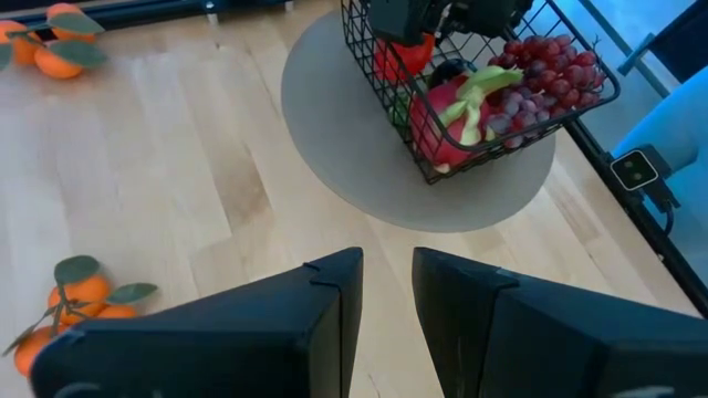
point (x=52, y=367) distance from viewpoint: 3.8 cm.
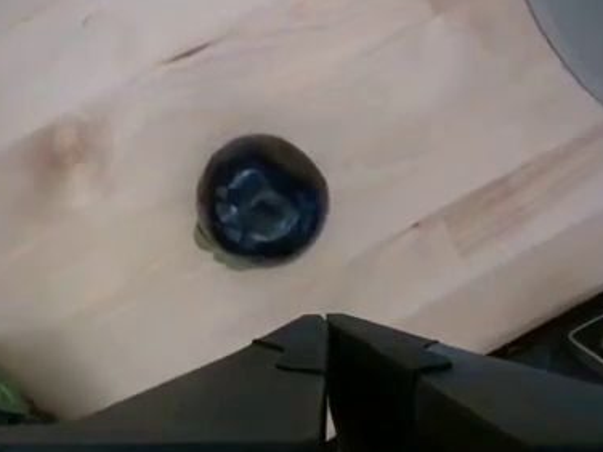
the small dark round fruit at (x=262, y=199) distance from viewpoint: 22.5 cm.
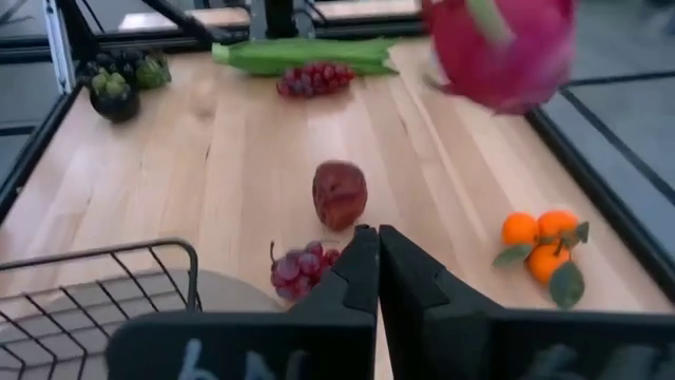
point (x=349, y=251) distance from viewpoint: 8.5 cm.
